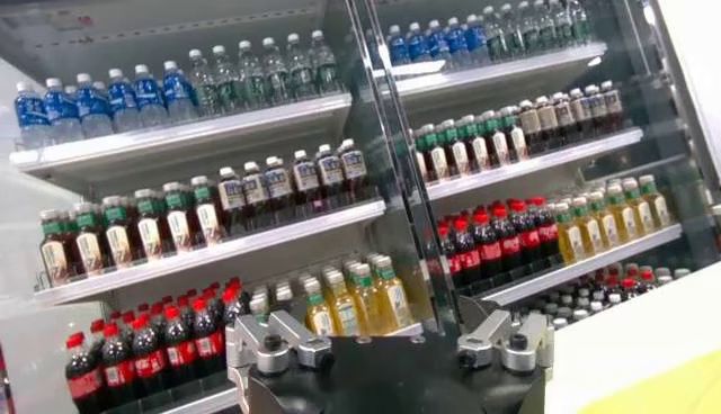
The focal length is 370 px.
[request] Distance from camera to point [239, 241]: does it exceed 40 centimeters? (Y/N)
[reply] Y
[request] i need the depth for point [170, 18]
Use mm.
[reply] Approximately 1186 millimeters.
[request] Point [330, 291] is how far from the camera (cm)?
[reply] Approximately 103.4 centimeters.
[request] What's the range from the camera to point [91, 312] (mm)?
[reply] 1153 millimeters.
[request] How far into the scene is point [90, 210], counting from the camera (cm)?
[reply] Estimated at 92.9 centimeters.
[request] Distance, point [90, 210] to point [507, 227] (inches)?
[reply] ~45.3 inches
